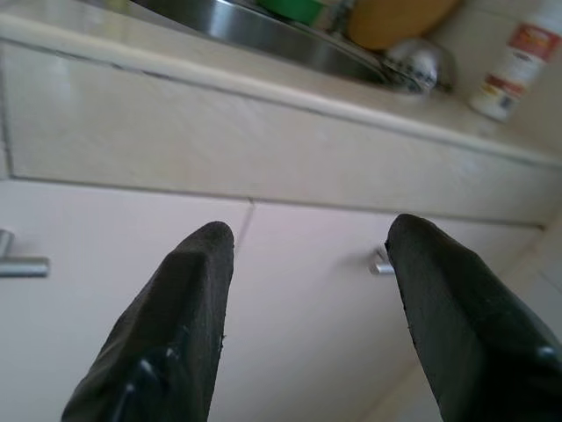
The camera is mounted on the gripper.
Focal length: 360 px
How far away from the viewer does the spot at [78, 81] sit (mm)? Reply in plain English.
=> 187 mm, roughly.
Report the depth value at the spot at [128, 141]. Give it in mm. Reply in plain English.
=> Looks like 216 mm.
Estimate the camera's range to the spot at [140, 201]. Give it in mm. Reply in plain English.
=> 246 mm, roughly.
